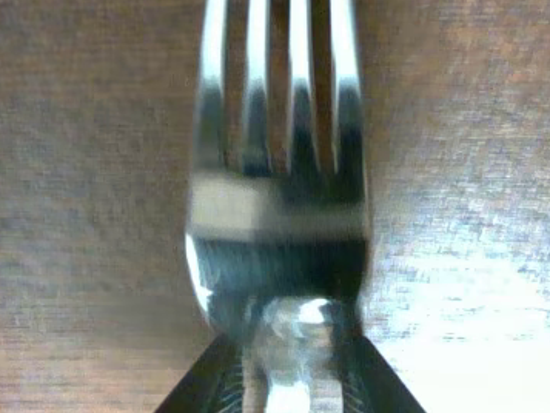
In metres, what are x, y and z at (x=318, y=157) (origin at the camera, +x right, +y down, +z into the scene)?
(0.007, -0.008, 0.083)

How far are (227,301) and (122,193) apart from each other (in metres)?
0.027

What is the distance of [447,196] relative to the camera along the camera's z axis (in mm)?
86

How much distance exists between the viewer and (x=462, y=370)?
98 mm

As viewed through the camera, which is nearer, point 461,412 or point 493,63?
point 493,63

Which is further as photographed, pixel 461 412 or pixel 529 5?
pixel 461 412

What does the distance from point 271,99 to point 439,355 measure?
0.192ft

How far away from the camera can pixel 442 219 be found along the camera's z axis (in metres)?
0.087

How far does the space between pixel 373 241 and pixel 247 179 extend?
2.5 centimetres

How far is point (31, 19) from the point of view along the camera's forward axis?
0.079 m

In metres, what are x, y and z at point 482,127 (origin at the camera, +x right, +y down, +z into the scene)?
(0.034, -0.013, 0.081)

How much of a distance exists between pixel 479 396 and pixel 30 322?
9.0 cm

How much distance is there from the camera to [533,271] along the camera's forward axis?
90mm

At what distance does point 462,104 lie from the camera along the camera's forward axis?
8.0 cm

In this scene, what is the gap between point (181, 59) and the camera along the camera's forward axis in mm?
80

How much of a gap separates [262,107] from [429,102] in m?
0.027

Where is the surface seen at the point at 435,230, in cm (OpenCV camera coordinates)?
(2.8, 0.4, 8.8)

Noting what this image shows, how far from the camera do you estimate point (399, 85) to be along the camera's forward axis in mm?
79

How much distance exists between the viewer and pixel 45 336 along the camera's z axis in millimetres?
101
